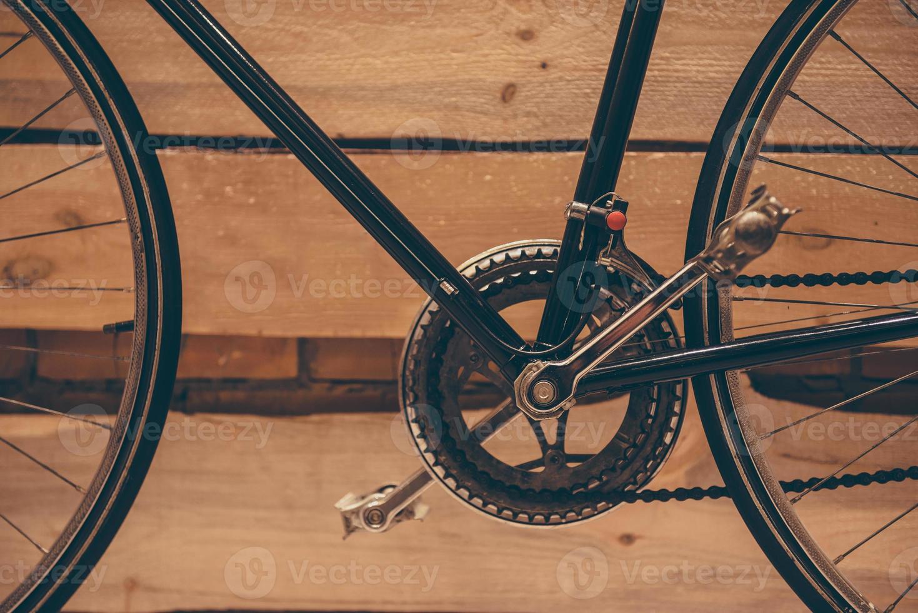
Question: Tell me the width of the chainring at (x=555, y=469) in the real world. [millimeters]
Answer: 205 millimeters.

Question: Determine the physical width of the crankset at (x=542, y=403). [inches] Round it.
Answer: 8 inches.

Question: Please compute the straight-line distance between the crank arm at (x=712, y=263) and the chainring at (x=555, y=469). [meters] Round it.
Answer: 0.18 meters.

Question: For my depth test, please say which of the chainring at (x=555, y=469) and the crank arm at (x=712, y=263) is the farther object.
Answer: The chainring.

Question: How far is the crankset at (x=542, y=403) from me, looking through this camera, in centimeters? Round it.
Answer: 48 centimeters.

